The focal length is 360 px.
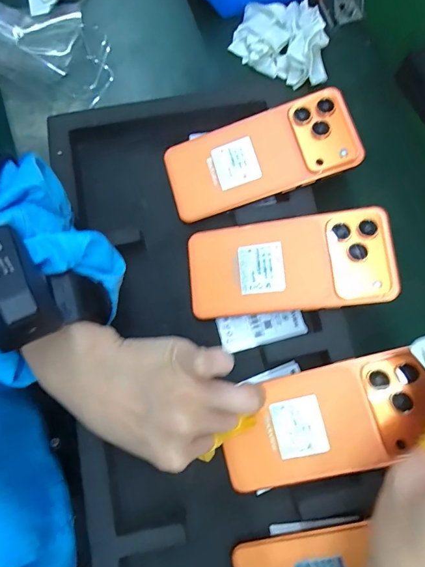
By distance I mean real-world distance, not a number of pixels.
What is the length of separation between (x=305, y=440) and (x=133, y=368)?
14.6 cm

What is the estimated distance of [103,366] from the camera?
22.2cm

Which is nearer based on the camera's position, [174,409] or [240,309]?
[174,409]

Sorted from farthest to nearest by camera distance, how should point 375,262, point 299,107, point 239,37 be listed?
point 239,37, point 299,107, point 375,262

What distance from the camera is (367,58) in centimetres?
37.5

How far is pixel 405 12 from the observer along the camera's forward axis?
1.246 ft

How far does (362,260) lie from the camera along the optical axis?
0.29 m

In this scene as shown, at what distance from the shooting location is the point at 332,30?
38.6cm

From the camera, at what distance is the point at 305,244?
30.0cm

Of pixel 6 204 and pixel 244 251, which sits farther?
pixel 244 251

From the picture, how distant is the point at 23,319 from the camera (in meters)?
0.18

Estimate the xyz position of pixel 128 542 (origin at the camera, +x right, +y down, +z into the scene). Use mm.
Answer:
(-60, 186, 262)

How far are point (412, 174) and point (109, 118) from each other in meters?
0.29

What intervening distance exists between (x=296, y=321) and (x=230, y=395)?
0.12 metres

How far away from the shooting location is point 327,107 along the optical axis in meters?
0.31

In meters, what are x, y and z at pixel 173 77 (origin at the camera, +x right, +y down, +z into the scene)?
(-0.045, -0.235, 0.417)

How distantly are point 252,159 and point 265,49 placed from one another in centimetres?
13.5

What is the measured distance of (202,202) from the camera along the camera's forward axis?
0.33m

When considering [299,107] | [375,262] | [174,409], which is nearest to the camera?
[174,409]

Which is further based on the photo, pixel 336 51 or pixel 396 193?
pixel 336 51

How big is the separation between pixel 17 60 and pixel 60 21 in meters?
0.06

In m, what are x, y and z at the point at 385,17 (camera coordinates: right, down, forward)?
(0.181, -0.278, 0.381)

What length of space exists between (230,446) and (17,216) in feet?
0.74
